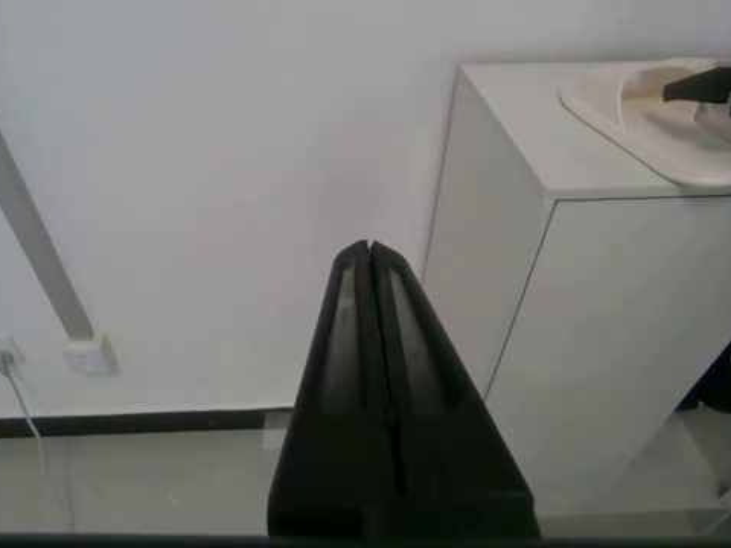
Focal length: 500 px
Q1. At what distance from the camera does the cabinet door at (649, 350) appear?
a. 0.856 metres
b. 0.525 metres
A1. b

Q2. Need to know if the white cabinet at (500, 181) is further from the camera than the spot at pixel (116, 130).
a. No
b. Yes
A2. a

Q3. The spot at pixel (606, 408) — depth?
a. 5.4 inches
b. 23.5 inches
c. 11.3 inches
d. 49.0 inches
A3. b

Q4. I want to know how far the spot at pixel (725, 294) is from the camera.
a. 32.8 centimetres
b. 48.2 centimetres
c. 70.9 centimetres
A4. b

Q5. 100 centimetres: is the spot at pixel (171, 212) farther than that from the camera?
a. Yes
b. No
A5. b

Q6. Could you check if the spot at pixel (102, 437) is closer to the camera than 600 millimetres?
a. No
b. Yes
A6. a

